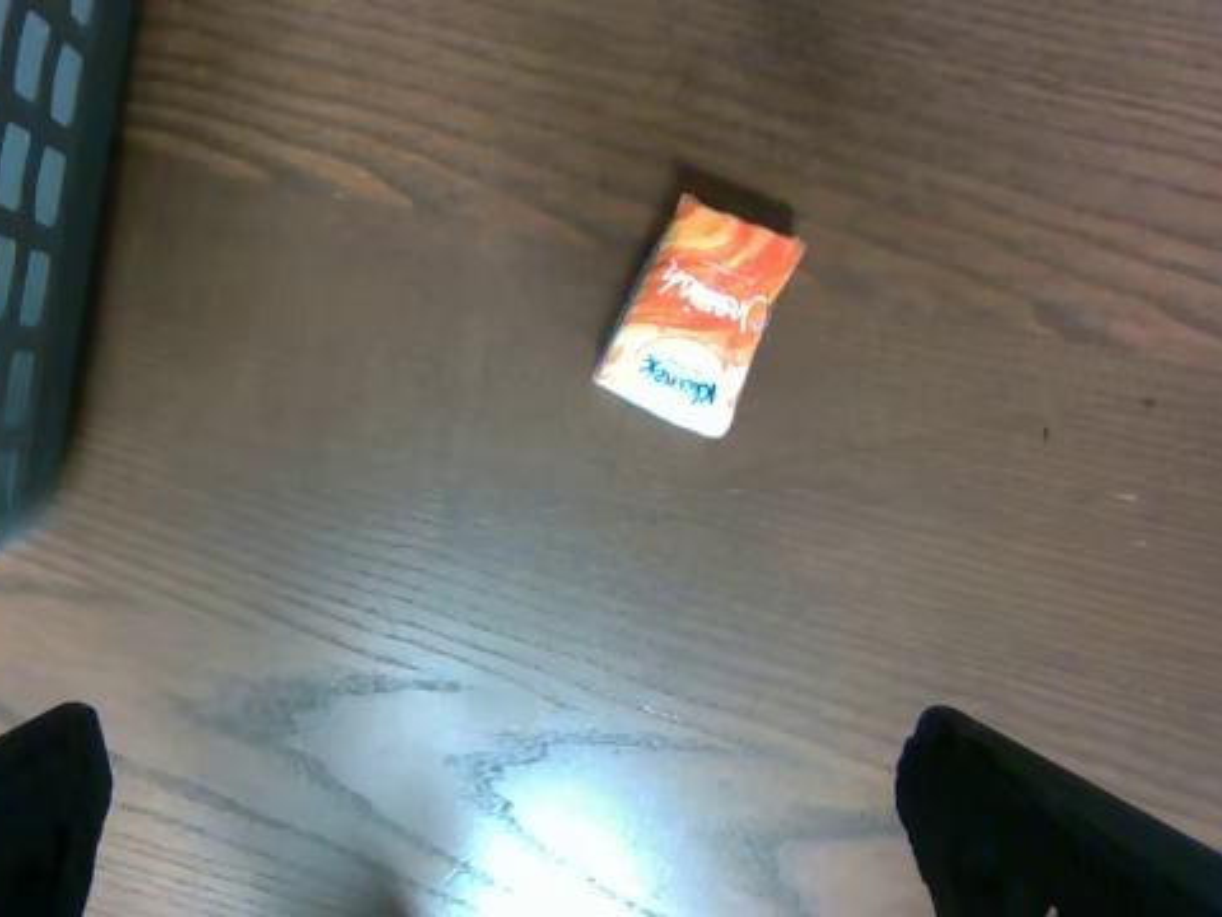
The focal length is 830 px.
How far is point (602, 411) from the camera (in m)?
0.323
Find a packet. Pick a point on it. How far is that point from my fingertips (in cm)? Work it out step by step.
Where the fingertips would meet: at (492, 752), depth: about 9.5 cm
Packet: at (673, 368), depth: about 28.9 cm
Forward = object depth - fingertip depth = 28.9 - 9.5 = 19.4 cm
Right of the fingertips: about 6.1 cm
Down from the fingertips: about -6.6 cm
Total distance = sqrt(forward^2 + right^2 + down^2) = sqrt(19.4^2 + 6.1^2 + (-6.6)^2) = 21.4 cm
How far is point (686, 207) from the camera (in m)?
0.290
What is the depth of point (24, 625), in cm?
34.9
